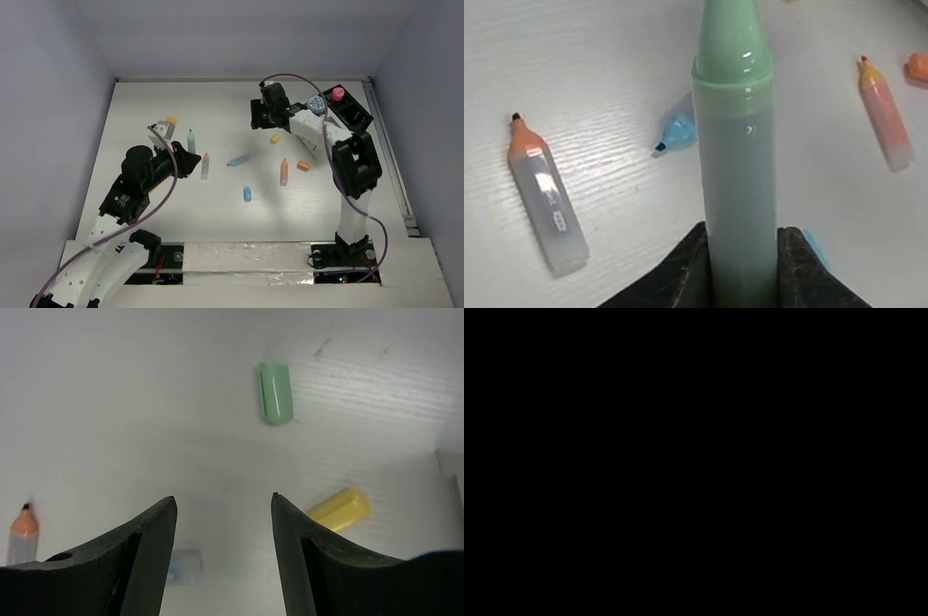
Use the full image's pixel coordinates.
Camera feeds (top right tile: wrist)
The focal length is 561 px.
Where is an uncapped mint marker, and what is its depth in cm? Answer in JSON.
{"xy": [736, 153], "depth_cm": 9.6}
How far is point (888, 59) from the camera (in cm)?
51.8
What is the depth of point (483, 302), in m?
0.310
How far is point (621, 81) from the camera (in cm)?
39.1
